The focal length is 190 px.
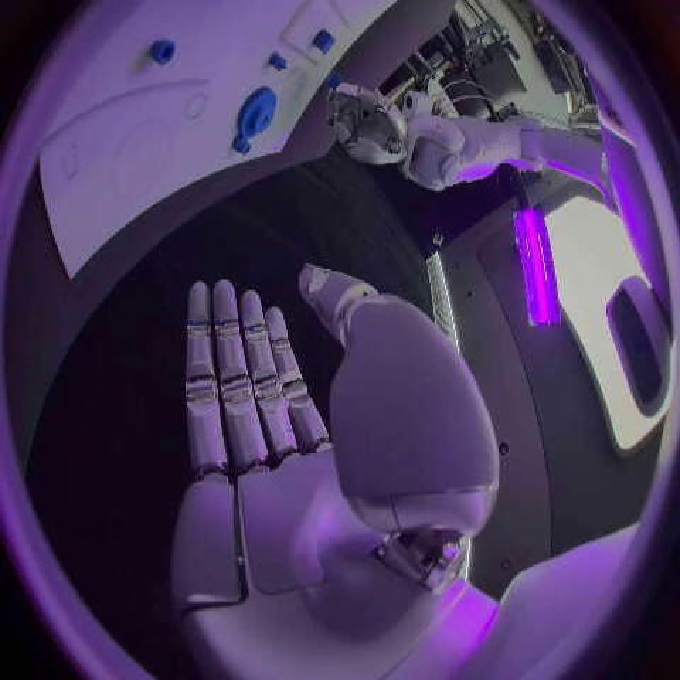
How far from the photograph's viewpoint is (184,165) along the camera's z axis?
138 mm

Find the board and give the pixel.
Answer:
(99, 129)
